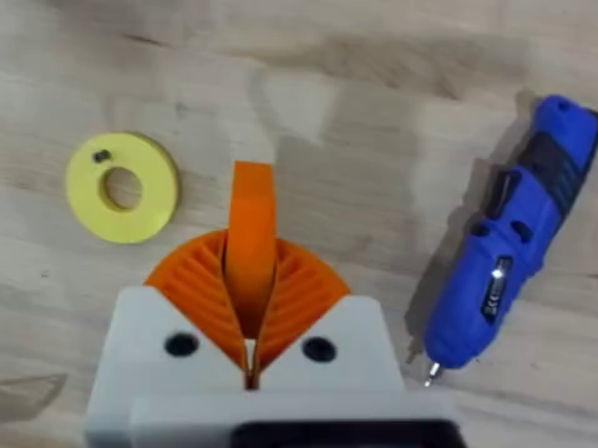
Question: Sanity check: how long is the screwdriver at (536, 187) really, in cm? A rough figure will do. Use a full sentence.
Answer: Based on the photo, the length of the screwdriver at (536, 187) is estimated at 20 cm.

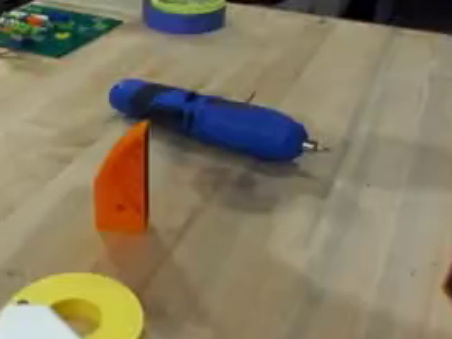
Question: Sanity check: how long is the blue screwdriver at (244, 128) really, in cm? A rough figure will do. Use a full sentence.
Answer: Based on the photo, the length of the blue screwdriver at (244, 128) is estimated at 21 cm.

